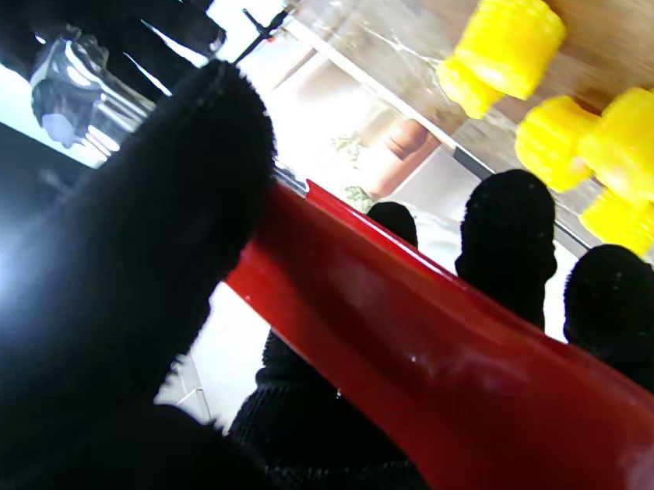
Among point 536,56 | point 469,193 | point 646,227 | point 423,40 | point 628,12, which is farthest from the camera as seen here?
point 469,193

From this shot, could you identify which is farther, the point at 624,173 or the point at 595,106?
the point at 595,106

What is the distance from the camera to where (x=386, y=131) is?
0.785 m

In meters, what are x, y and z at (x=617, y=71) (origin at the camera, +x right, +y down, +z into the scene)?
(0.136, -0.081, 0.194)

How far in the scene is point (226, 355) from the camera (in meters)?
0.775

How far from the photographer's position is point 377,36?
52.2cm

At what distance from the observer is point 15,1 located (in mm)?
227

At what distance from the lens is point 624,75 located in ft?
0.634

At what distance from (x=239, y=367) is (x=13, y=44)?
0.614 metres

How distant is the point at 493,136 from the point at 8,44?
404 millimetres

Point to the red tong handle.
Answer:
[434, 359]

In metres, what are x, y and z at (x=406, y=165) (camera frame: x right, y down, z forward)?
(0.137, -0.136, 0.730)

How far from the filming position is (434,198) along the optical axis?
0.692 m

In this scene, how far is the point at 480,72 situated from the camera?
220mm

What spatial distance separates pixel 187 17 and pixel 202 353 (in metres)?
0.676

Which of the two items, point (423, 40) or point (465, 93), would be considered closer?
point (465, 93)

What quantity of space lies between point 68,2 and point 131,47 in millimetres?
38

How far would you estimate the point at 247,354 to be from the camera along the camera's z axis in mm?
752
